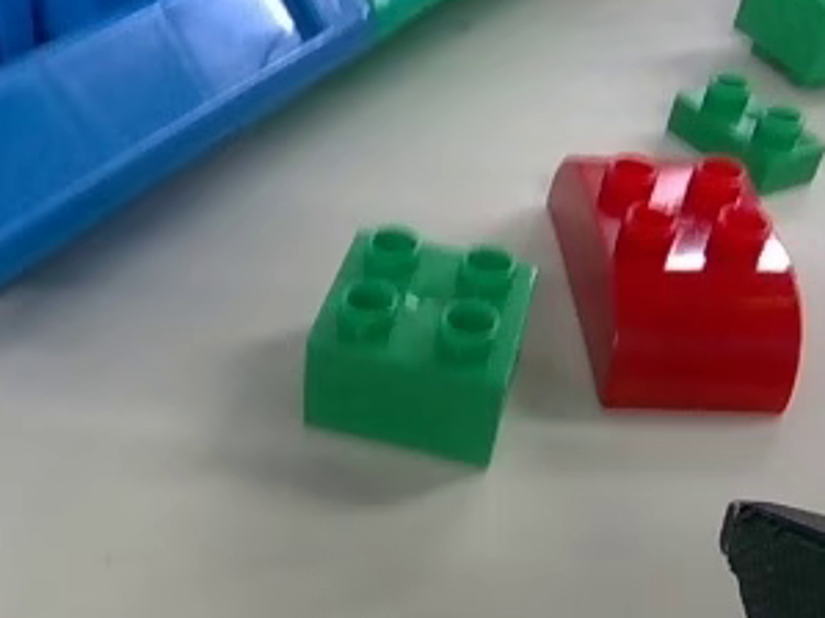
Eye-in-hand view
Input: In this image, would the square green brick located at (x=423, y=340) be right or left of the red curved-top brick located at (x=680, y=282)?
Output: left
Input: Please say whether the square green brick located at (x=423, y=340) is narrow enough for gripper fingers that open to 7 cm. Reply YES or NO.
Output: YES
